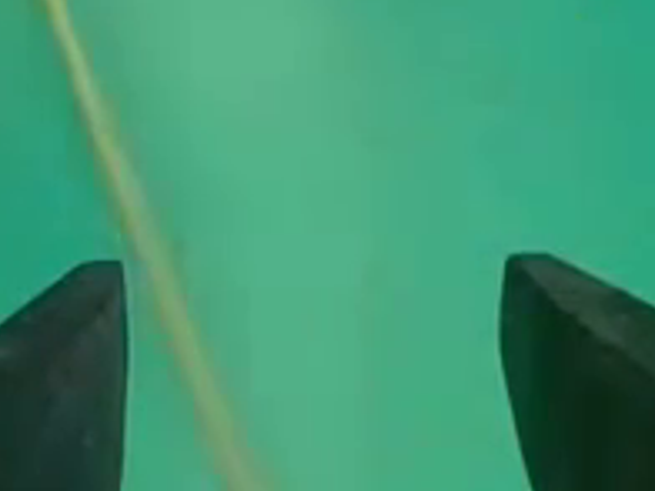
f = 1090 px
Query: Find the distance between point [519, 192] and point [31, 325]. Answer in centimeters. Reply in plain English.
Result: Taking depth into account, point [519, 192] and point [31, 325] are 23.8 cm apart.
Query: Is point [519, 192] set back farther from the camera than point [31, 325]? (Y/N)
Result: Y
Query: Estimate the distance from the camera to point [175, 262]. Answer in centimeters. Reply in plain English.
Result: Seen from the camera, point [175, 262] lies at a depth of 28.9 cm.
Query: Please report the distance between the lens and point [609, 105]. Answer in centimeters. Reply in plain English.
Result: Point [609, 105] lies at roughly 31.7 cm from the camera.
Query: Tell me the distance from the viewpoint to point [389, 422]. Answer in centimeters. Reply in plain English.
Result: The camera is separated from point [389, 422] by 30.8 cm.
Query: Range to point [175, 41]? Answer in centimeters. Reply in plain English.
Result: From the viewpoint of this photo, point [175, 41] is 28.4 cm away.
Query: Based on this photo, what's the distance between point [609, 105] and point [175, 262]? Answer in centimeters. Reply in plain English.
Result: Taking depth into account, point [609, 105] and point [175, 262] are 13.2 cm apart.
